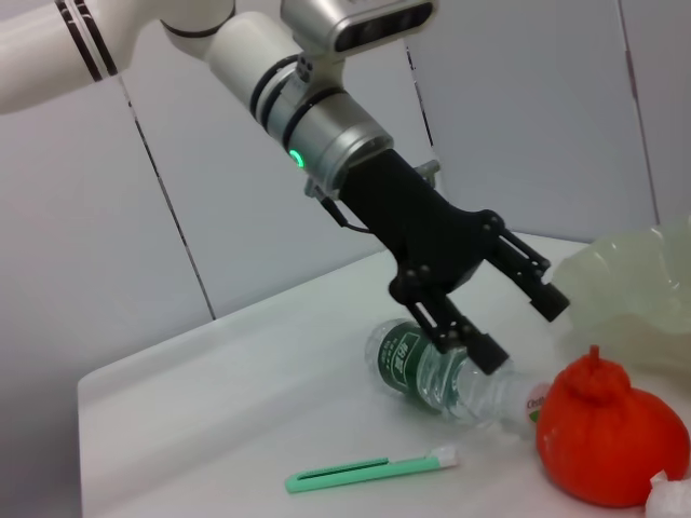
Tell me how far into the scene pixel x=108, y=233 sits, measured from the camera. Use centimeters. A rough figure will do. 89 cm
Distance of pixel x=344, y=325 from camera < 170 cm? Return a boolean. True
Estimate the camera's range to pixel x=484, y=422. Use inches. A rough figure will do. 20 in
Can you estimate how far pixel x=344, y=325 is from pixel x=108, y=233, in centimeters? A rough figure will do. 36 cm
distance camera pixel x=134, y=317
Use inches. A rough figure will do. 36 in
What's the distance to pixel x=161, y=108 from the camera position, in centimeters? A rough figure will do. 88 cm
